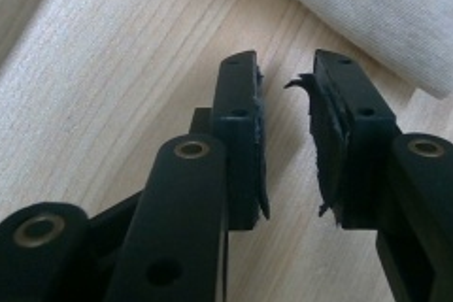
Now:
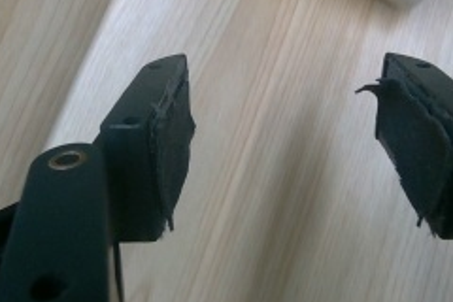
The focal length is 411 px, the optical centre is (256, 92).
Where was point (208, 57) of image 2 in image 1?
[182, 76]
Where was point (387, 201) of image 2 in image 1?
[367, 277]
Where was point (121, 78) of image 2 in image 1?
[62, 86]
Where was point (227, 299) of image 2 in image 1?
out of view
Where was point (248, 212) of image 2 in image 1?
hidden
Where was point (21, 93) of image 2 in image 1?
out of view
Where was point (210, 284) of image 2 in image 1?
out of view
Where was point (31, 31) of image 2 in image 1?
out of view
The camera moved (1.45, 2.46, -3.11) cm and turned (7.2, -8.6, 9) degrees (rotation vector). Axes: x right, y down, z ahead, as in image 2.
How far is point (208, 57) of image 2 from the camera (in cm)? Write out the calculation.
Same point in image 1: (182, 76)
Lens distortion: small
Corrected for the turn = (182, 76) rotated by (-7.2, 8.6, -9) degrees = (247, 134)
Disparity in y = 134 - 57 = 77 px
Pixels from centre = 134 - 92 = 42 px
Depth = (focal length × move down - pixels from centre × move ahead) / disparity = (411 × 2.46 - 42 × (-3.11)) / 77 = (1011.06 - (-130.62)) / 77 = 1141.68 / 77 = 14.8 cm
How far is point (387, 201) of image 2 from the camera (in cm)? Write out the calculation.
Same point in image 1: (367, 277)
Lens distortion: small
Corrected for the turn = (367, 277) rotated by (-7.2, 8.6, -9) degrees = (483, 329)
Disparity in y = 329 - 201 = 128 px
Pixels from centre = 329 - 92 = 237 px
Depth = (focal length × move down - pixels from centre × move ahead) / disparity = (411 × 2.46 - 237 × (-3.11)) / 128 = (1011.06 - (-737.07)) / 128 = 1748.13 / 128 = 13.7 cm
